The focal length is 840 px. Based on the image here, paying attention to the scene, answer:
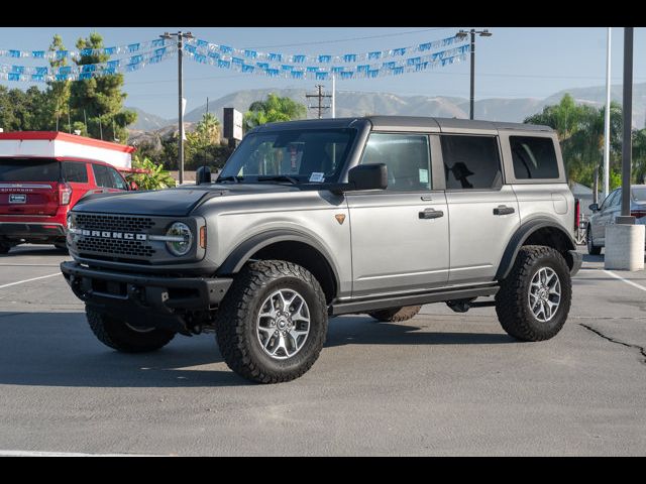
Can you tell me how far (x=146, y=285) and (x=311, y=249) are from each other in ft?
4.18

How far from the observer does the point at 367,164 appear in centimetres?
624

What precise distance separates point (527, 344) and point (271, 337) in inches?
112

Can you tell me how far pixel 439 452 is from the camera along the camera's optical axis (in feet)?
14.5

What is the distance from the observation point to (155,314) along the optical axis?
5816 millimetres

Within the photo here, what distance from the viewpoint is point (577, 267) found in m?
8.29

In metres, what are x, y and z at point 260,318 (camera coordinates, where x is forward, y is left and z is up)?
(5.96, 0.44, -0.54)

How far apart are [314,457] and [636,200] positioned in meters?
15.0

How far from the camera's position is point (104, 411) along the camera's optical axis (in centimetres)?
527

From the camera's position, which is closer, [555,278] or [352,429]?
[352,429]

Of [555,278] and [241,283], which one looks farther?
[555,278]

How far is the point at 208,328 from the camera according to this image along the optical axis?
6.13 metres

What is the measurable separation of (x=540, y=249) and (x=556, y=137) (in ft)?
4.28

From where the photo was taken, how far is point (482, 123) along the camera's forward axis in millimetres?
7766

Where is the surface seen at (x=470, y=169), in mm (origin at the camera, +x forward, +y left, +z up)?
(7512, -1323, 646)

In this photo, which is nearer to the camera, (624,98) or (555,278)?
(555,278)

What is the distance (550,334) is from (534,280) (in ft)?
1.74

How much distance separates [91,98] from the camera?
74.9 meters

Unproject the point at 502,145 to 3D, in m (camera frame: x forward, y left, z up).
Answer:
(7.80, -1.67, 0.90)

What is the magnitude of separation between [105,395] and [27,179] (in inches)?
450

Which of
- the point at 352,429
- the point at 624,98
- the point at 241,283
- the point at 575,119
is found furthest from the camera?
the point at 575,119

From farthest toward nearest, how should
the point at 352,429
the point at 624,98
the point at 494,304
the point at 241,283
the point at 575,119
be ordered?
the point at 575,119 → the point at 624,98 → the point at 494,304 → the point at 241,283 → the point at 352,429

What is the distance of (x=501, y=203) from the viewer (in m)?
7.54
